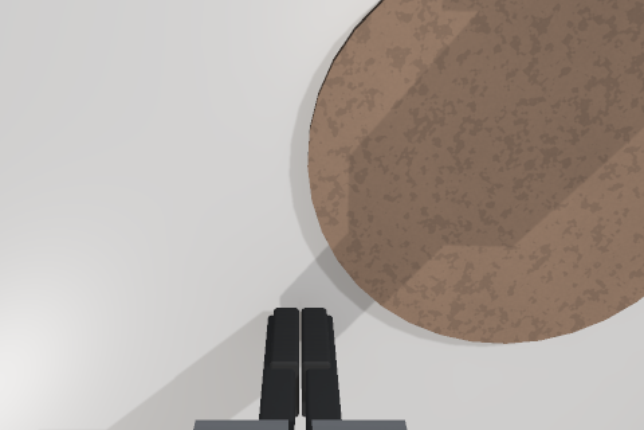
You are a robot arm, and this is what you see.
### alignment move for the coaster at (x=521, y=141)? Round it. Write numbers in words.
Right five centimetres, up five centimetres.

